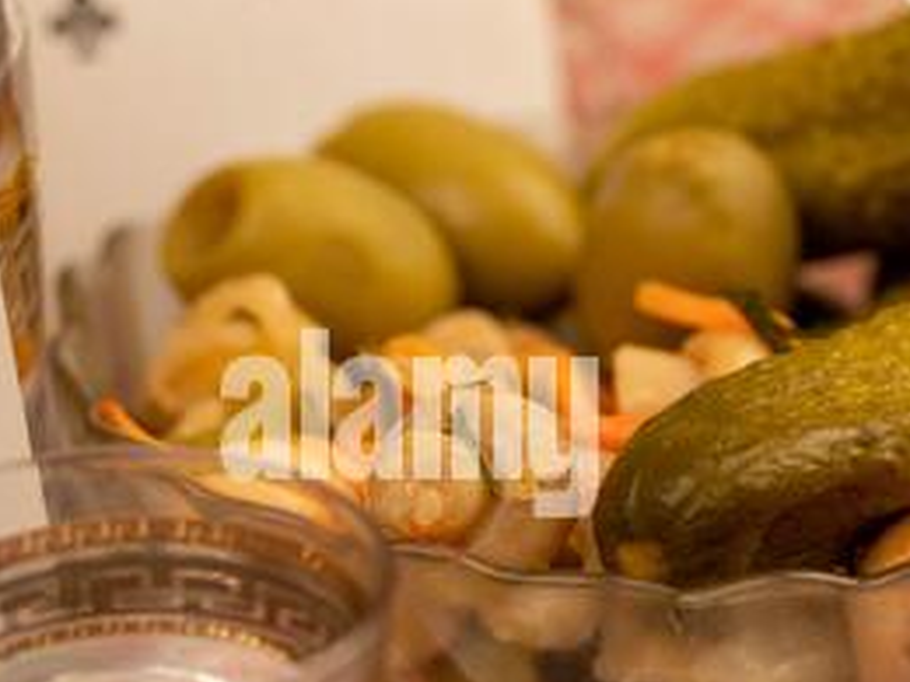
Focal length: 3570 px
Operator: Checking: how far is the green olive at (316,246) from my camera right now?
Robot: Looks like 393 mm.
Operator: Find the true width of the shredded carrot at (691,309).
Robot: 4 mm, roughly.
Operator: Along its longest axis, how long is the green olive at (316,246)?
Robot: 32 mm.
Operator: I want to know how far the gherkin at (897,414) is from the camera.
Robot: The depth is 336 mm.
